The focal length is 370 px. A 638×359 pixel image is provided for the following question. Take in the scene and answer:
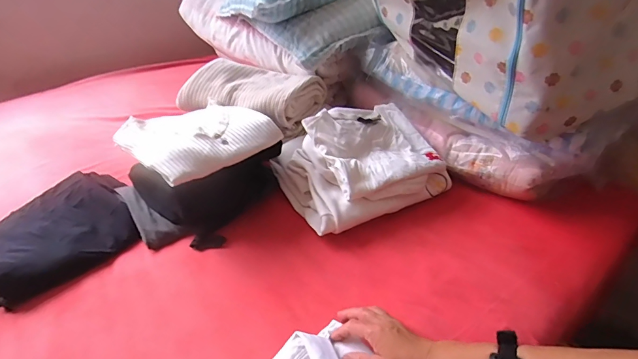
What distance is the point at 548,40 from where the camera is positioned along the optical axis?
536 mm

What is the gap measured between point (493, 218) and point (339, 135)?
35.8 centimetres

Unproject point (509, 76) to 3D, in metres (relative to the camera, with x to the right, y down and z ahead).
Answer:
(0.312, -0.169, 0.584)

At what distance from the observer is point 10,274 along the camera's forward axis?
1.950ft

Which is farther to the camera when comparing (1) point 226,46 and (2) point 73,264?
(1) point 226,46

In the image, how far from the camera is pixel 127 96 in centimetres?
112.1

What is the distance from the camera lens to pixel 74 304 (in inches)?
23.43

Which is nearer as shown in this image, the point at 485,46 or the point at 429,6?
the point at 485,46

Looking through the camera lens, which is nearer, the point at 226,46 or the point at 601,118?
the point at 601,118

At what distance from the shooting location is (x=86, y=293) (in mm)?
609

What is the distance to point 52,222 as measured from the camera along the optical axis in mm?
678

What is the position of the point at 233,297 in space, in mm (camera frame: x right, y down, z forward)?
(-134, 189, 602)

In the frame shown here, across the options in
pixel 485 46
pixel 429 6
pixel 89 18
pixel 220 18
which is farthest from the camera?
pixel 89 18

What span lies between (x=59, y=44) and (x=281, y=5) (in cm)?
88.1

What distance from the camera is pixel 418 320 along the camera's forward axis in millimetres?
554

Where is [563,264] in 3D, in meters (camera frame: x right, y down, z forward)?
(0.442, 0.154, 0.627)

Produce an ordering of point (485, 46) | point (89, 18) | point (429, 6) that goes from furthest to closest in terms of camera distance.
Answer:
1. point (89, 18)
2. point (429, 6)
3. point (485, 46)

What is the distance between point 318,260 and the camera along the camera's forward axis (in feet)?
2.106

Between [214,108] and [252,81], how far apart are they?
138 mm

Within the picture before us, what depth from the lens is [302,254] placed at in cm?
65.1

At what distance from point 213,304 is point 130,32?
123.8 centimetres

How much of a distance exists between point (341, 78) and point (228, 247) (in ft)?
1.761

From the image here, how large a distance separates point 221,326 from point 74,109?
824mm
